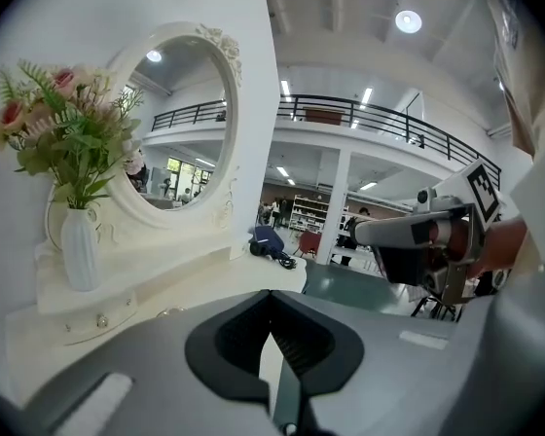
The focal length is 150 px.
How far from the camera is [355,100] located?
2507mm

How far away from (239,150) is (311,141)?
8.347 ft

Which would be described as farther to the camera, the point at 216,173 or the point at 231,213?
the point at 231,213

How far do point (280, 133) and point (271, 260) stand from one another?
113.87 inches

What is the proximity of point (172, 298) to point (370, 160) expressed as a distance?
3.600 m

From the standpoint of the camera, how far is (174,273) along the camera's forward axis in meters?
0.364

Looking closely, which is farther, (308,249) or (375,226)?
(308,249)

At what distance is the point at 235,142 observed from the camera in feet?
1.904

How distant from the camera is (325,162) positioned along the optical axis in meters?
3.458

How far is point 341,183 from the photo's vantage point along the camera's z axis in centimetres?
264.1

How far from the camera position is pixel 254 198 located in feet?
3.531

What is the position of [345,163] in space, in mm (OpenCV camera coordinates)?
(1382, -1053, 2574)

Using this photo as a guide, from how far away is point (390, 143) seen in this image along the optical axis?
2225mm

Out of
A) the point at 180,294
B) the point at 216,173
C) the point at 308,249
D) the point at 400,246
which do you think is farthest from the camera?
the point at 308,249

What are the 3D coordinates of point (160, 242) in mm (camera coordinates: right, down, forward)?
(-325, 71, 359)

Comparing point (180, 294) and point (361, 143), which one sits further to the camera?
point (361, 143)

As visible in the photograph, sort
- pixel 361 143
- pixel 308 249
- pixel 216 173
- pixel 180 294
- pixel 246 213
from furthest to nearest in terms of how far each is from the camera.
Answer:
1. pixel 308 249
2. pixel 361 143
3. pixel 246 213
4. pixel 216 173
5. pixel 180 294

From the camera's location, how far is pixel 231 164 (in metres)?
0.599

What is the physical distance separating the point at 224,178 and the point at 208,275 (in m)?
0.386

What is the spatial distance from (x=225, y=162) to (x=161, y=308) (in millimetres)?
557

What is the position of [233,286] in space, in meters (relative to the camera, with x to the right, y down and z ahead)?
(-0.119, 0.208, 0.411)

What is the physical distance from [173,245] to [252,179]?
648mm

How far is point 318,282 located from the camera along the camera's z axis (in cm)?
215.8
